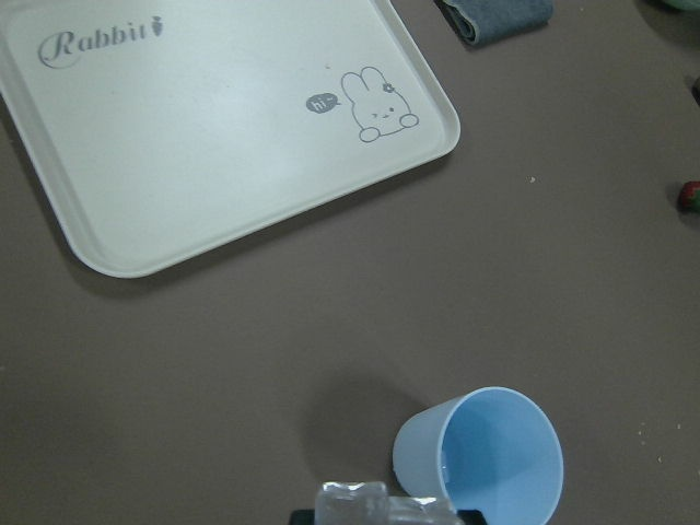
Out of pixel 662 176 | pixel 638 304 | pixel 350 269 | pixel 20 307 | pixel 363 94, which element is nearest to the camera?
pixel 20 307

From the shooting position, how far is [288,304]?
0.341 metres

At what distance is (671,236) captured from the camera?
0.490 metres

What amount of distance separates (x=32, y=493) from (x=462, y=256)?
0.315 metres

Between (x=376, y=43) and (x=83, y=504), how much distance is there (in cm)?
39.6

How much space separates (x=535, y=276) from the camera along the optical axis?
0.419 metres

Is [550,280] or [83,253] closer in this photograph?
[83,253]

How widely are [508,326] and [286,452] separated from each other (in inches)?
7.63

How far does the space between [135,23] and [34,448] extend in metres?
0.289

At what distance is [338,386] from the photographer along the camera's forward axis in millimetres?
335

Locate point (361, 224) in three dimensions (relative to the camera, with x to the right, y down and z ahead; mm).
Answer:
(8, -30, 379)

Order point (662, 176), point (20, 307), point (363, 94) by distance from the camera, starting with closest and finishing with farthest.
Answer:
point (20, 307), point (363, 94), point (662, 176)

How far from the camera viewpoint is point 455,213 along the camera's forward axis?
0.411 m

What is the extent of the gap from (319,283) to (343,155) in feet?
0.345

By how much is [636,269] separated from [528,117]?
0.170 metres

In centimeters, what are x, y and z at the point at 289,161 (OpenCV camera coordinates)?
(-4.5, -7.7, 37.4)

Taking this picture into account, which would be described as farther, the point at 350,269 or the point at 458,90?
the point at 458,90

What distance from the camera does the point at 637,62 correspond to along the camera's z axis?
56.0cm

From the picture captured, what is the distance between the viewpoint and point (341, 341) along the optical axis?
0.346 m

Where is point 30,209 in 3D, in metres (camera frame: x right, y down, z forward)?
(-0.193, -0.034, 0.305)

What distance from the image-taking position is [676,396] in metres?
0.430

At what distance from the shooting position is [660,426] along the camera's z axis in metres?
0.414

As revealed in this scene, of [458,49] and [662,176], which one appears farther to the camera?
[662,176]
